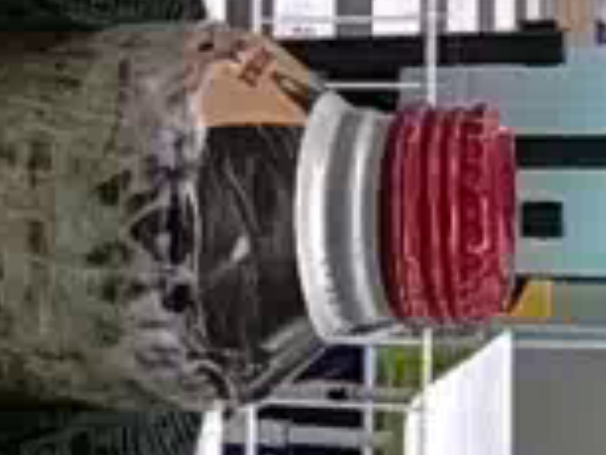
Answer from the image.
[request] I need to know if the spot at pixel (469, 369) is closer than 2 ft to the camera. Yes or no?
[reply] no
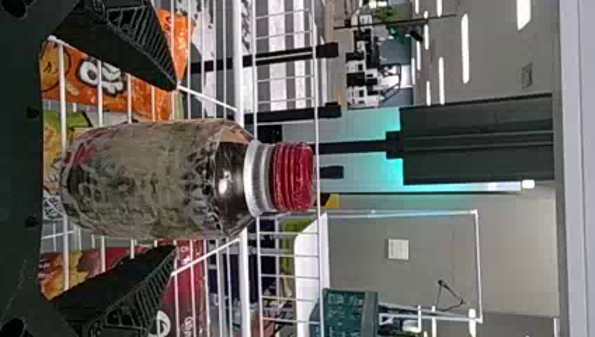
[request] I need to know if the spot at pixel (357, 202) is closer than 2.8 ft to the camera. Yes or no?
[reply] no
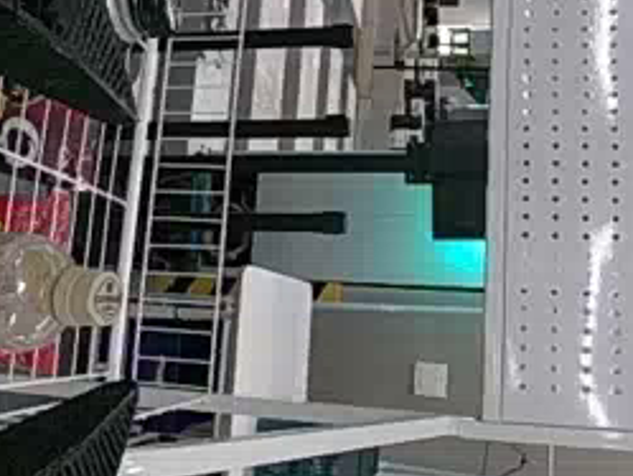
[request] I need to know if the spot at pixel (433, 464) is closer than 10 ft to the camera. Yes or no?
[reply] yes
